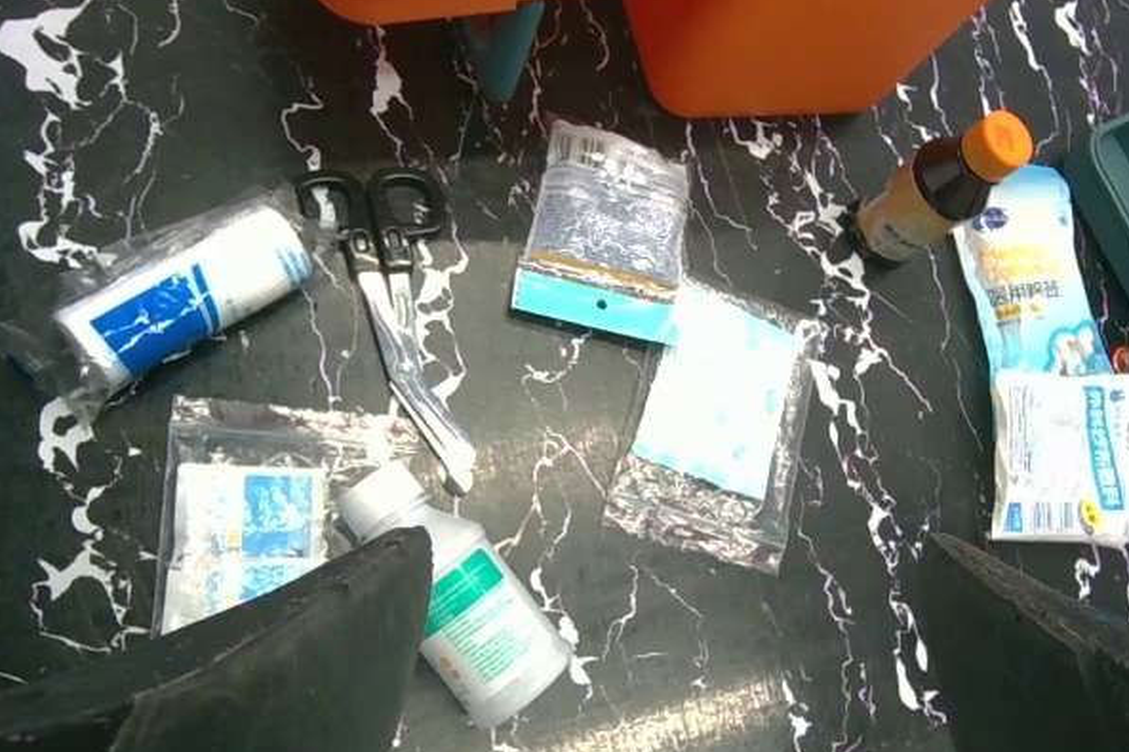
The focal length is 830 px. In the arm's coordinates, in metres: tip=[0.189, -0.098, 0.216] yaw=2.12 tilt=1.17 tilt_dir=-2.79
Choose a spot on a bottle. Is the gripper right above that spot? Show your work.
Bottle: pixel (494, 646)
Where the gripper would land: (486, 603)
Offset right in the image: about 0.003 m
Offset up in the image: about -0.014 m
Image right, in the arm's axes = (cos(yaw), sin(yaw)) = (cos(2.12), sin(2.12)) = (-0.522, 0.853)
Image up, in the arm's axes = (-sin(yaw), cos(yaw)) = (-0.853, -0.522)
Move = offset right * image right + offset up * image up = 0.003 * (-0.522, 0.853) + (-0.014) * (-0.853, -0.522) = (0.010, 0.010) m
New position = tip + move = (0.189, -0.098) + (0.010, 0.010) = (0.199, -0.088) m
Length of the move = sqrt(0.010^2 + 0.010^2) = 0.014 m
Lined up (within 0.02 m)? 0.014 < 0.02, so yes
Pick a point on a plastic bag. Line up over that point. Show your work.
Plastic bag: pixel (701, 488)
Where the gripper would land: (486, 603)
Offset right in the image: about 0.104 m
Offset up in the image: about 0.058 m
Image right, in the arm's axes = (cos(yaw), sin(yaw)) = (cos(2.12), sin(2.12)) = (-0.522, 0.853)
Image up, in the arm's axes = (-sin(yaw), cos(yaw)) = (-0.853, -0.522)
Move = offset right * image right + offset up * image up = 0.104 * (-0.522, 0.853) + 0.058 * (-0.853, -0.522) = (-0.104, 0.058) m
New position = tip + move = (0.189, -0.098) + (-0.104, 0.058) = (0.085, -0.040) m
Length of the move = sqrt((-0.104)^2 + 0.058^2) = 0.119 m
Already lined up (within 0.02 m)? 0.119 >= 0.02, so no
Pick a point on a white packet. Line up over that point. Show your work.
White packet: pixel (1076, 423)
Where the gripper would land: (486, 603)
Offset right in the image: about 0.316 m
Offset up in the image: about 0.107 m
Image right, in the arm's axes = (cos(yaw), sin(yaw)) = (cos(2.12), sin(2.12)) = (-0.522, 0.853)
Image up, in the arm's axes = (-sin(yaw), cos(yaw)) = (-0.853, -0.522)
Move = offset right * image right + offset up * image up = 0.316 * (-0.522, 0.853) + 0.107 * (-0.853, -0.522) = (-0.256, 0.214) m
New position = tip + move = (0.189, -0.098) + (-0.256, 0.214) = (-0.067, 0.116) m
Length of the move = sqrt((-0.256)^2 + 0.214^2) = 0.334 m
Already lined up (within 0.02 m)? 0.334 >= 0.02, so no
